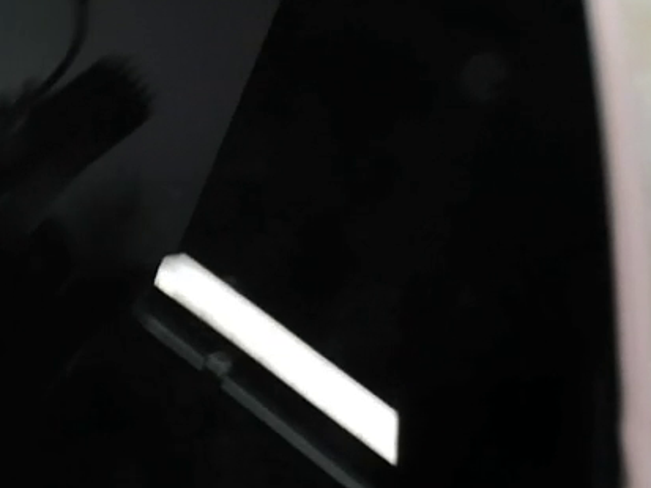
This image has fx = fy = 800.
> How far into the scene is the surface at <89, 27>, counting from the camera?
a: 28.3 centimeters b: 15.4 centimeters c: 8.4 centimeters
c: 8.4 centimeters
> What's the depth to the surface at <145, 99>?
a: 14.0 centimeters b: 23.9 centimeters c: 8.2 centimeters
c: 8.2 centimeters
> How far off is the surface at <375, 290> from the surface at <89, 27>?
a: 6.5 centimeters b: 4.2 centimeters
b: 4.2 centimeters
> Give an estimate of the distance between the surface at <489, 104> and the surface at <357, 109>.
1.3 centimeters.
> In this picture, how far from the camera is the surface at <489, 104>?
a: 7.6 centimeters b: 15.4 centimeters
a: 7.6 centimeters
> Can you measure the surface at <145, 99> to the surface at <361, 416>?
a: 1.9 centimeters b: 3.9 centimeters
b: 3.9 centimeters
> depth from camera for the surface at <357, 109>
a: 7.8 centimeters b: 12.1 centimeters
a: 7.8 centimeters
